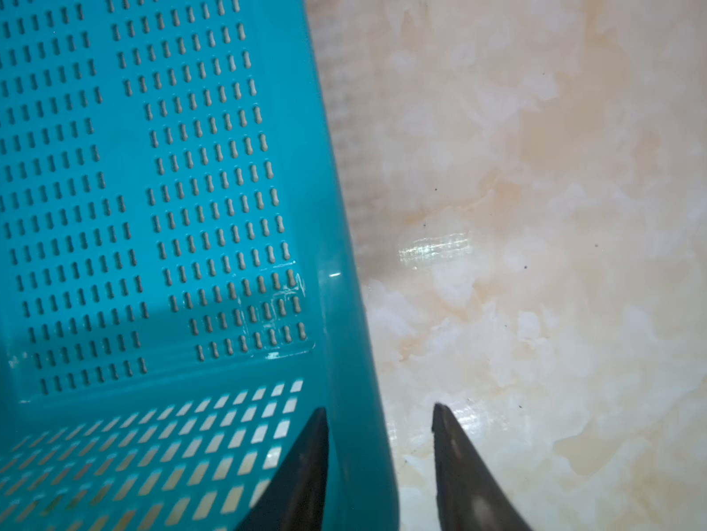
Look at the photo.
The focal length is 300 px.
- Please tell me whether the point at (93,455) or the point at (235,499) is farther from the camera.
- The point at (93,455)
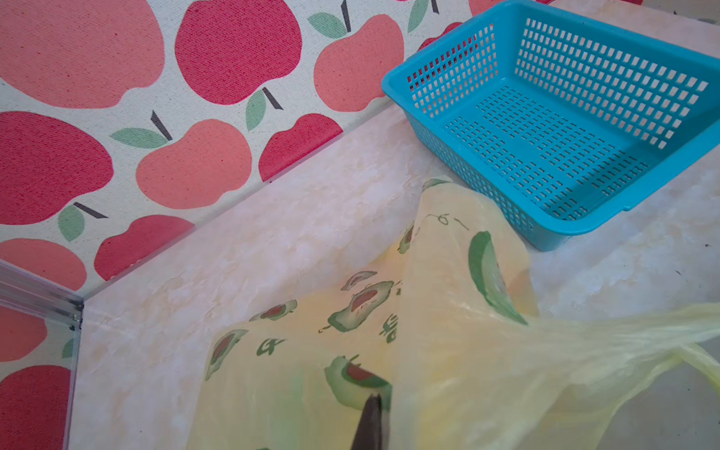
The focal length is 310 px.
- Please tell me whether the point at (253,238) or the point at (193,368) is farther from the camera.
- The point at (253,238)
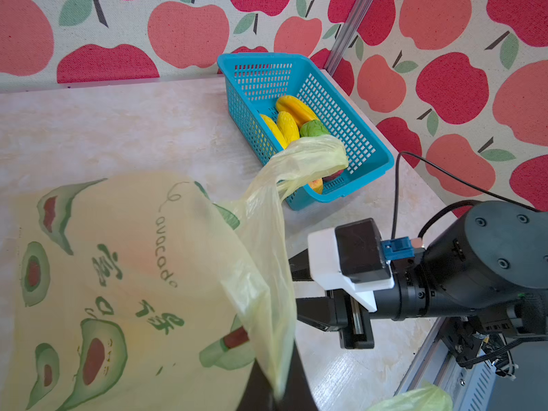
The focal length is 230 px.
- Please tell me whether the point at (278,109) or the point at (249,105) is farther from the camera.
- The point at (278,109)
